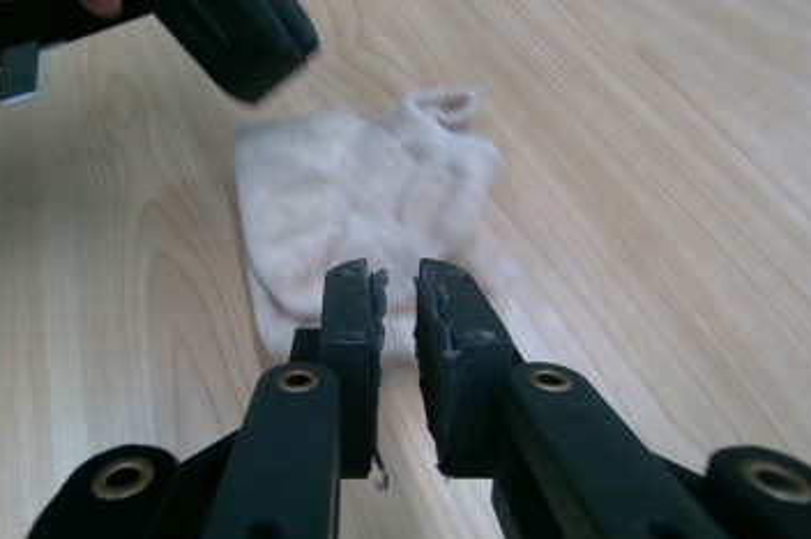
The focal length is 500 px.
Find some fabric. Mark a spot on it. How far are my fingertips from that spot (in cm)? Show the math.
Where the fingertips would meet: at (393, 314), depth ≈ 11.2 cm
Fabric: at (362, 190), depth ≈ 18.9 cm
Forward = object depth − fingertip depth = 18.9 − 11.2 = 7.7 cm
Right of the fingertips ≈ -0.5 cm
Down from the fingertips ≈ -4.1 cm
Straight-line distance = √(forward² + right² + down²) = √(7.7² + (-0.5)² + (-4.1)²) = 8.7 cm
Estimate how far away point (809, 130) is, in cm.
18.4
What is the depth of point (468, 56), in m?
0.229
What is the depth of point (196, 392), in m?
0.159
